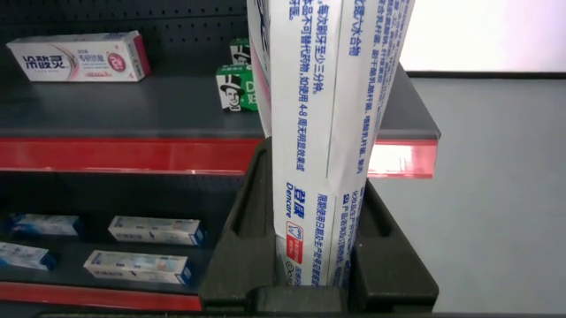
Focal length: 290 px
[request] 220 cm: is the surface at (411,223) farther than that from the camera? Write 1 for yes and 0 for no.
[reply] 0
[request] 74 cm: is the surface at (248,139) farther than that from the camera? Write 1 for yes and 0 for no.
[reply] 0
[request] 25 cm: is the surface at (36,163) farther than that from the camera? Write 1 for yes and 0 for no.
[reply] 1
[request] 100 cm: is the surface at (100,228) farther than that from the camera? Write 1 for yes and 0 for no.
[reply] 0
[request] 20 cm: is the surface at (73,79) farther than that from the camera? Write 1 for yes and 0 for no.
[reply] 1
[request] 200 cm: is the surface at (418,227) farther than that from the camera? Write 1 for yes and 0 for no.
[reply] 0
